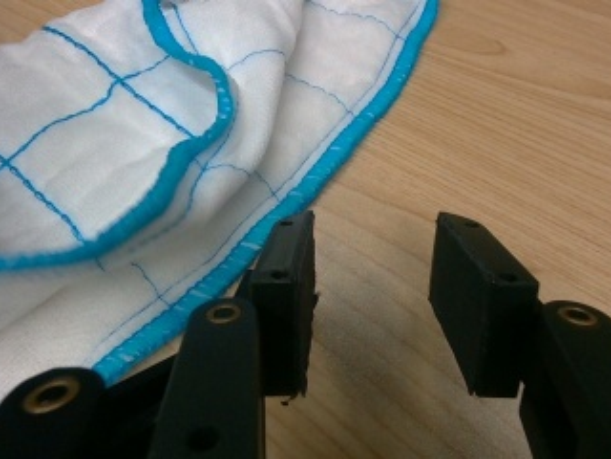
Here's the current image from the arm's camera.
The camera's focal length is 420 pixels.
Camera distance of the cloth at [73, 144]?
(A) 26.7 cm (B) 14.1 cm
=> (B)
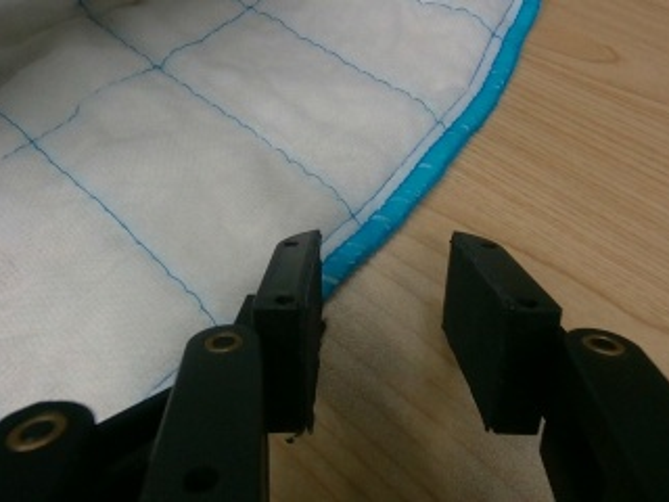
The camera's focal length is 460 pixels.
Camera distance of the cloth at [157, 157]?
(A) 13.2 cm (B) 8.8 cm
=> (A)
